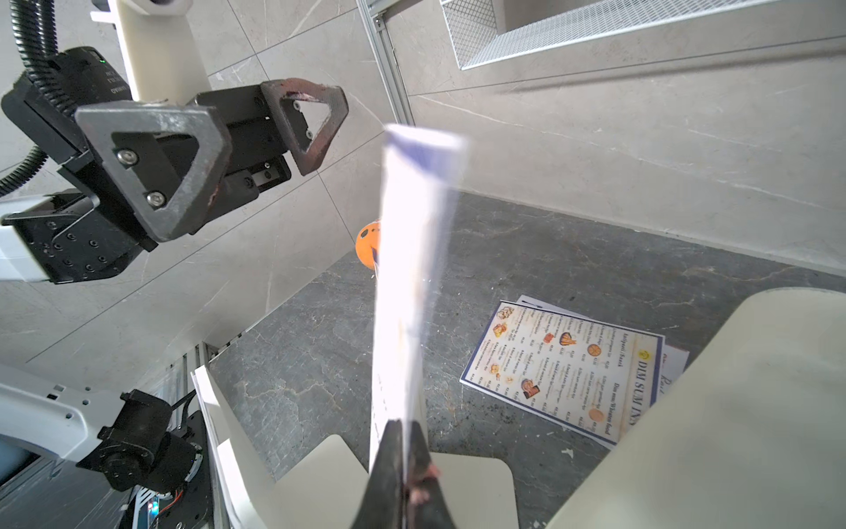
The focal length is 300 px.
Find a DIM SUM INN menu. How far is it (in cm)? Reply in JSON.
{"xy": [571, 368], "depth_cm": 36.5}
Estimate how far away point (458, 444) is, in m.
0.352
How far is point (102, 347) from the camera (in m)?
0.623
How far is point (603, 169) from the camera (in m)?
0.497
